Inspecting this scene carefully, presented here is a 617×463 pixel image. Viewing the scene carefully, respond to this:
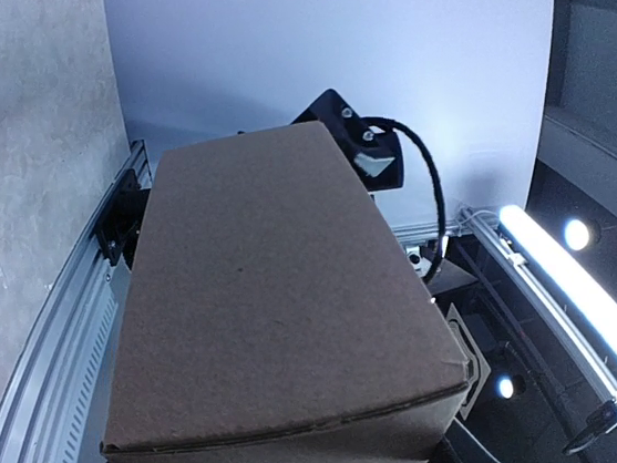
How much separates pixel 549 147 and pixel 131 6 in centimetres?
292.3

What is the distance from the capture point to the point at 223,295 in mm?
73

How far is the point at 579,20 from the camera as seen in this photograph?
2.389 metres

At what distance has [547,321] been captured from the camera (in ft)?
2.041

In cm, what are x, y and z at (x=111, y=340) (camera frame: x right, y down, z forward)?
(-25.9, 14.6, 45.9)

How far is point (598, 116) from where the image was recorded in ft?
7.928

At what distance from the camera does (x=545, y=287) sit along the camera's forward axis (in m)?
0.679

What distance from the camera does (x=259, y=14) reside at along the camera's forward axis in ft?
2.028

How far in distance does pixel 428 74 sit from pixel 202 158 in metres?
0.721

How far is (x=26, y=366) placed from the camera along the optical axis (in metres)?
0.263

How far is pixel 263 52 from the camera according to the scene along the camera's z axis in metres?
0.656

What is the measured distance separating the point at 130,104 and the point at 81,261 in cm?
38.1

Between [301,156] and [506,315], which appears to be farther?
[506,315]

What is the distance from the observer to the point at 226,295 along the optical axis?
7.3 cm

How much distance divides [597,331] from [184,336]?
69.4cm

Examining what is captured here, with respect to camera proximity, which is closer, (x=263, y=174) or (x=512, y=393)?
(x=263, y=174)

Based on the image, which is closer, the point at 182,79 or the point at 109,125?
the point at 109,125

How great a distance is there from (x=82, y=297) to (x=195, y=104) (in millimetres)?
430

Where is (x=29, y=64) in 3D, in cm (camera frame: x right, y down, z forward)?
(-28.0, -16.7, 29.8)

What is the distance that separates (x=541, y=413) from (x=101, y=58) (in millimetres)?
4079

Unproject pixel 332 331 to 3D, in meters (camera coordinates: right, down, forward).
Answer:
(0.004, 0.017, 0.065)

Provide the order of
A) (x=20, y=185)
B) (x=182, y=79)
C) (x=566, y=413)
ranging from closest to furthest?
1. (x=20, y=185)
2. (x=182, y=79)
3. (x=566, y=413)

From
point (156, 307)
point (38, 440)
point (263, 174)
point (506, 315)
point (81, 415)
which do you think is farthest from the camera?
point (506, 315)
